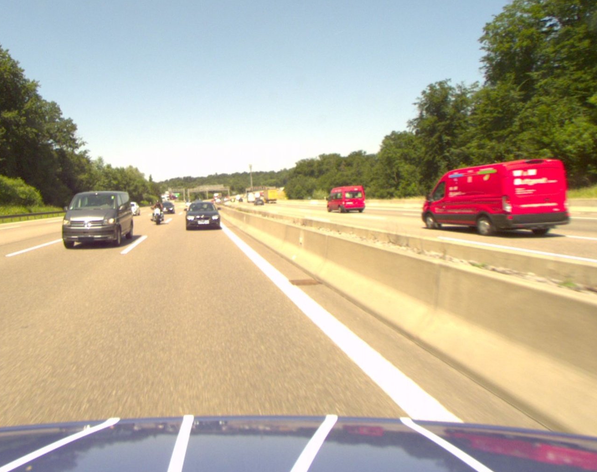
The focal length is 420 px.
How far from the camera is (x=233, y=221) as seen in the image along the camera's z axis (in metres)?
25.0

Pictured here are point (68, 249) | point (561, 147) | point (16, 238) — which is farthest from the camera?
point (561, 147)

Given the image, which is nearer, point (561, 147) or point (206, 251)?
point (206, 251)

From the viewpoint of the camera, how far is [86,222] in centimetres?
1232

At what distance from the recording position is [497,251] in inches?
524

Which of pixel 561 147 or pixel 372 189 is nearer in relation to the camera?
pixel 372 189

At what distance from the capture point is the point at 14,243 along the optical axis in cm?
1534

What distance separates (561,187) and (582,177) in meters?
0.63

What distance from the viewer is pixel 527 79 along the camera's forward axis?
190 ft

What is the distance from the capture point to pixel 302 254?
9.62 m

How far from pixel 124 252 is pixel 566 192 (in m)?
12.4

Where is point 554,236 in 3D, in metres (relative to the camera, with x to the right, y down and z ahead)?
(6.54, -0.06, 13.86)

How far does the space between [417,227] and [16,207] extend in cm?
4487

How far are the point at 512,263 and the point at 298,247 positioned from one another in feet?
15.6

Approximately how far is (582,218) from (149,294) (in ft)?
36.9

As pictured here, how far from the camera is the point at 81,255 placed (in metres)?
12.0

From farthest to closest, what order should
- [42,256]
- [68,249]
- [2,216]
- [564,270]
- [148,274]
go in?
1. [2,216]
2. [68,249]
3. [42,256]
4. [564,270]
5. [148,274]

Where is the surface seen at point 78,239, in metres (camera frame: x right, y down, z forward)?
(-7.17, 0.18, 12.37)

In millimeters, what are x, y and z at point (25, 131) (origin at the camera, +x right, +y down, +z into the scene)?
(-42228, -15878, 55938)

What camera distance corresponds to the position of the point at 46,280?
26.6ft

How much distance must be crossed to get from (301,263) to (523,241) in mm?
9436

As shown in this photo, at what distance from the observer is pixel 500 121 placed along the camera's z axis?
196ft
